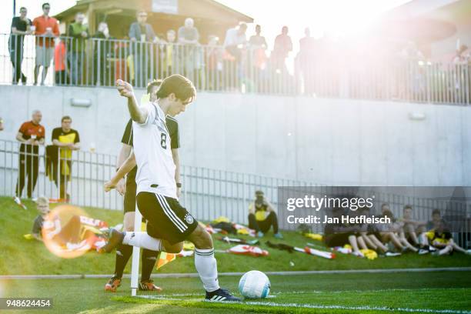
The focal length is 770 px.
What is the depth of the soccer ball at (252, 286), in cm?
794.5
